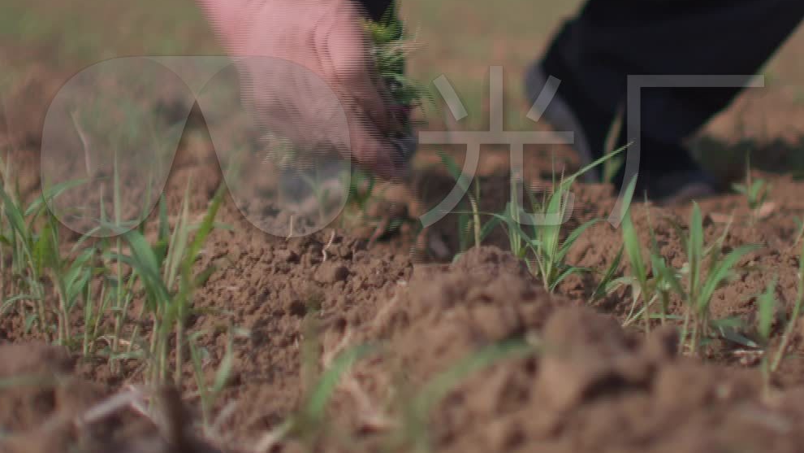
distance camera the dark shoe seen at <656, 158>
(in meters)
0.98

